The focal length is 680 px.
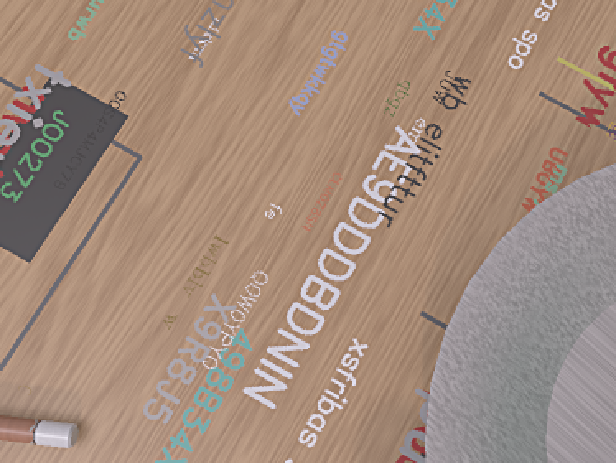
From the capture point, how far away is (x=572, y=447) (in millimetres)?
272

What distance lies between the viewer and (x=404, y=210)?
0.993ft

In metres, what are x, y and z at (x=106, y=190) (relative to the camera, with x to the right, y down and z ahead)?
(-0.088, -0.018, 0.309)

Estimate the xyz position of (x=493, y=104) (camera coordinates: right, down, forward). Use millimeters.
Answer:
(87, -59, 313)

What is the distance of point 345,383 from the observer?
286 mm

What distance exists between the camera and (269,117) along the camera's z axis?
31.5 cm

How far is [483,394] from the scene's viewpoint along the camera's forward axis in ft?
0.88

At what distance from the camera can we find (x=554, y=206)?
27.8 cm

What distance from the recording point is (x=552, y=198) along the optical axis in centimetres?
27.8

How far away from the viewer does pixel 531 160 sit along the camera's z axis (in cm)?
30.6

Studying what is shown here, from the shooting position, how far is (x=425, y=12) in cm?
32.5

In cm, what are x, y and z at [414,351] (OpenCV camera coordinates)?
(4.6, 5.2, 28.8)
